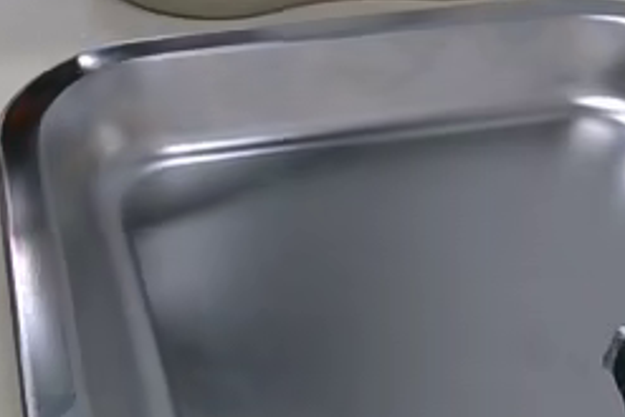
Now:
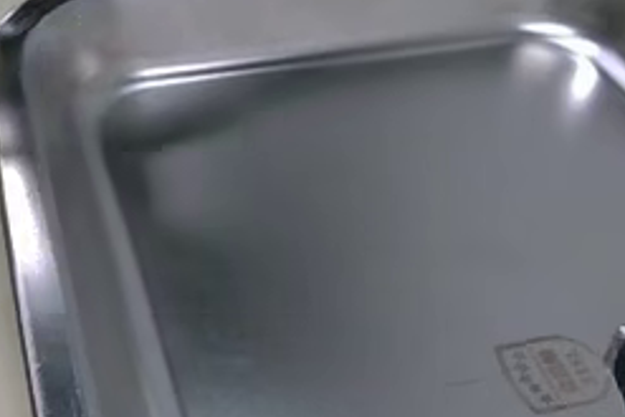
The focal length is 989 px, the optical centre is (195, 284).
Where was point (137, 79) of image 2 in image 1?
[163, 156]
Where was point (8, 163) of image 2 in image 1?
[19, 240]
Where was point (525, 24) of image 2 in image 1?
[580, 98]
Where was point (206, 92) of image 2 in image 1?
[236, 170]
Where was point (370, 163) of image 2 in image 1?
[416, 250]
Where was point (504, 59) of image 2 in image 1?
[559, 136]
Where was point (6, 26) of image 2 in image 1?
[22, 99]
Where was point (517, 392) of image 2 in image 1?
out of view
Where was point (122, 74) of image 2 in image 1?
[147, 151]
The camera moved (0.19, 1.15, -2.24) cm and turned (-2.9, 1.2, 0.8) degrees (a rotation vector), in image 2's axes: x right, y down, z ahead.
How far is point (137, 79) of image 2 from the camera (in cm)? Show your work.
In image 1: (163, 156)
Lens distortion: small
Without the rotation = (163, 156) rotated by (2.9, -1.2, -0.8) degrees = (140, 105)
Disparity in y = 105 - 79 = 26 px
Pixels from centre = 105 - 284 = -179 px
Depth = (focal length · move down - pixels from centre · move ahead) / disparity = (989 · 1.15 - (-179) · (-2.24)) / 26 = (1137.35 - 400.96) / 26 = 736.39 / 26 = 28.3 cm
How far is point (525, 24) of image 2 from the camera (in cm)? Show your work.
In image 1: (580, 98)
Lens distortion: small
Without the rotation = (580, 98) rotated by (2.9, -1.2, -0.8) degrees = (557, 42)
Disparity in x = 557 - 525 = 32 px
Pixels from centre = 557 - 195 = 362 px
Depth = (focal length · move right - pixels from centre · move ahead) / disparity = (989 · 0.19 - 362 · (-2.24)) / 32 = (187.91 - (-810.88)) / 32 = 998.79 / 32 = 31.2 cm
